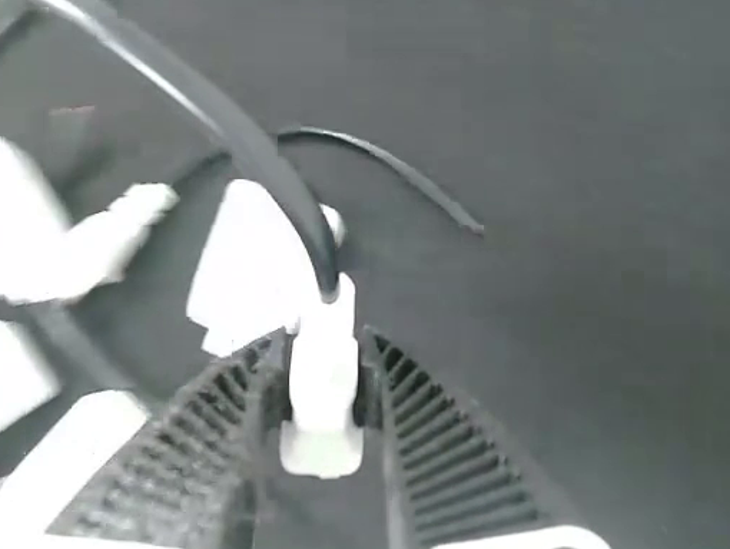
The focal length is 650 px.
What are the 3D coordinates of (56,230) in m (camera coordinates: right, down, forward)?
(-0.105, -0.015, 0.222)

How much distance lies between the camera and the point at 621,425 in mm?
202

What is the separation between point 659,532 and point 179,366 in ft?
0.519

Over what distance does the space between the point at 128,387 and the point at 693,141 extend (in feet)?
0.674

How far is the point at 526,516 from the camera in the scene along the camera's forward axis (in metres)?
0.085

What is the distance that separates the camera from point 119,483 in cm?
8.8

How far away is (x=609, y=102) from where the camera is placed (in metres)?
0.221

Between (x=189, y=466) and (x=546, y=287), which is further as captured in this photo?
(x=546, y=287)

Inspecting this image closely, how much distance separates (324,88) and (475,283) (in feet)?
0.290

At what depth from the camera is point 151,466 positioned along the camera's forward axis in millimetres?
92

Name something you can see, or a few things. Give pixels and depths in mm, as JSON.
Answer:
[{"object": "white two-prong plug", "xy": [324, 379], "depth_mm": 117}]

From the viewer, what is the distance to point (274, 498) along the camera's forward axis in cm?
20.9

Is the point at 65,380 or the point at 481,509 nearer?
the point at 481,509

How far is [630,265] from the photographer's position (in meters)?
0.211

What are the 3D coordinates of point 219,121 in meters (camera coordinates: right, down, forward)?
(-0.021, -0.022, 0.094)

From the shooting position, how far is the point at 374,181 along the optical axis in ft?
0.737

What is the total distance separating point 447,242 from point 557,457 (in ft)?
0.248

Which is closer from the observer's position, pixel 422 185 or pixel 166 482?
pixel 166 482
